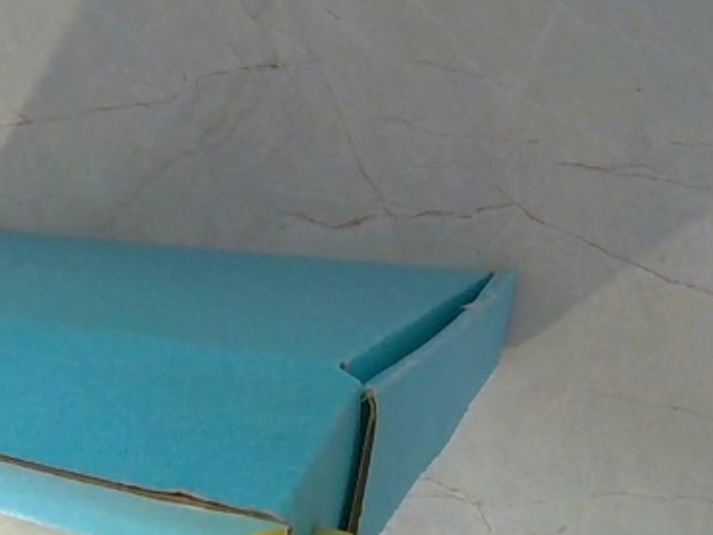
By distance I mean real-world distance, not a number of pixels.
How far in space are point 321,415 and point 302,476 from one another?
0.039ft

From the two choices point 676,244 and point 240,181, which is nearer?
point 676,244

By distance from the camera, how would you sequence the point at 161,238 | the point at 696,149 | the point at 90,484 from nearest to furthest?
1. the point at 90,484
2. the point at 696,149
3. the point at 161,238

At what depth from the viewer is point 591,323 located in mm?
215

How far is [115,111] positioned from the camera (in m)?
0.256

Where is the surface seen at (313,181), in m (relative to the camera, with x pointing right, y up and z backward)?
(-0.013, 0.026, -0.236)

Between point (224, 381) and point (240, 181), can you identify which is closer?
point (224, 381)

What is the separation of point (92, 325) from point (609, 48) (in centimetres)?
14.9

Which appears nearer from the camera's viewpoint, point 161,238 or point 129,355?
point 129,355

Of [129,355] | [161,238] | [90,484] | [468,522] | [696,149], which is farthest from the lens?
[161,238]

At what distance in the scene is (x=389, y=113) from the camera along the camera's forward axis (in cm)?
22.8

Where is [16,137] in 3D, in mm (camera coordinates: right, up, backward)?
(-121, 46, -269)

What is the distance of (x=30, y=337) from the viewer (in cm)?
13.1

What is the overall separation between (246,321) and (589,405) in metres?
0.113

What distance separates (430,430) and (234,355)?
0.165ft

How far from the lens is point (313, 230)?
0.779ft

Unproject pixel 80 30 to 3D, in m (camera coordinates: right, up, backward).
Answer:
(-0.094, 0.080, -0.257)

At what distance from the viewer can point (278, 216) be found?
24.0cm

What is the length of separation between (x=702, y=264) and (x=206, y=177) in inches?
5.69

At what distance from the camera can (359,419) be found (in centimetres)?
11.4

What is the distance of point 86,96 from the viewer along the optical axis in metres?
0.259

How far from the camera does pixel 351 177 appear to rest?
232 millimetres
